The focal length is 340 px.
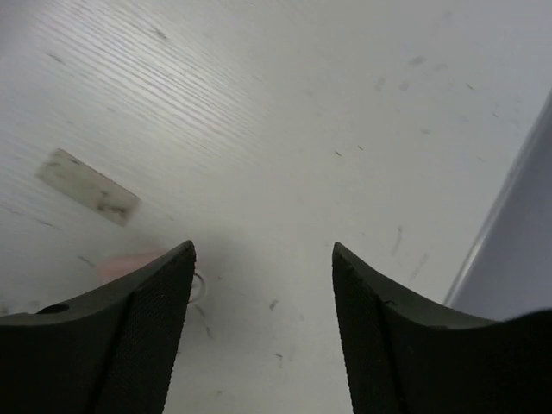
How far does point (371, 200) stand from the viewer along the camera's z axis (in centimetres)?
28.9

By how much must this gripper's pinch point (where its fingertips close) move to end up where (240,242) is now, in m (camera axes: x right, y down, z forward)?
(-0.021, 0.006, 0.103)

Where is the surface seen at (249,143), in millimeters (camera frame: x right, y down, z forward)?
(-19, -49, 243)

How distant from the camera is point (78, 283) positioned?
217mm

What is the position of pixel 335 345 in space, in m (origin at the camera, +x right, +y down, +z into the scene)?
(0.053, 0.119, 0.301)

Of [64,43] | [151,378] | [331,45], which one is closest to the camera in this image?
[151,378]

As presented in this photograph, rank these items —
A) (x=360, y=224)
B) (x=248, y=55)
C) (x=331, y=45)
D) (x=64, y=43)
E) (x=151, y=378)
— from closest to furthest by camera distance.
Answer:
(x=151, y=378) → (x=64, y=43) → (x=248, y=55) → (x=331, y=45) → (x=360, y=224)

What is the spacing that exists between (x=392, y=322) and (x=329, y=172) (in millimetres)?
205

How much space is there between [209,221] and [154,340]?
14.3cm

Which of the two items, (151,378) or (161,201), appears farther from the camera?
(161,201)

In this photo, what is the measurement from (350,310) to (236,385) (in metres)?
0.20

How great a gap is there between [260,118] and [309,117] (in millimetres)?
39

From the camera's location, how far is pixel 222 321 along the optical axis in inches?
10.15

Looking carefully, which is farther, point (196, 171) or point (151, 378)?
point (196, 171)

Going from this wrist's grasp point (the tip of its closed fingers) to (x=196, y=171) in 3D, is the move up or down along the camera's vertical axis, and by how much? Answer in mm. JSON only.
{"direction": "up", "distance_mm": 45}

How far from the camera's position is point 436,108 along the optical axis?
300 mm

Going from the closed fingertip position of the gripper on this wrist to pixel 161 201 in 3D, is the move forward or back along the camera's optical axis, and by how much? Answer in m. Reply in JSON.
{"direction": "forward", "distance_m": 0.078}

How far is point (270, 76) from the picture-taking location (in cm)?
24.1

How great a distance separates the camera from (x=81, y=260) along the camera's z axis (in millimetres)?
215

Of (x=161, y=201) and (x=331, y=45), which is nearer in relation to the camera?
(x=161, y=201)

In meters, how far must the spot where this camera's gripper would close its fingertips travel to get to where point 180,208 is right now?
0.10

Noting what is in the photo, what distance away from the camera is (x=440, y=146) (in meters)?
0.31

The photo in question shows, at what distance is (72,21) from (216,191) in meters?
0.13

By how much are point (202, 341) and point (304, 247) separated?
0.350 feet

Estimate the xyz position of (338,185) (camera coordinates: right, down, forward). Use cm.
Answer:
(5.1, -2.2, 27.5)

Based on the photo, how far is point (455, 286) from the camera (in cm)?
34.7

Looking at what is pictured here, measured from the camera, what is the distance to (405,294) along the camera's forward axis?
90mm
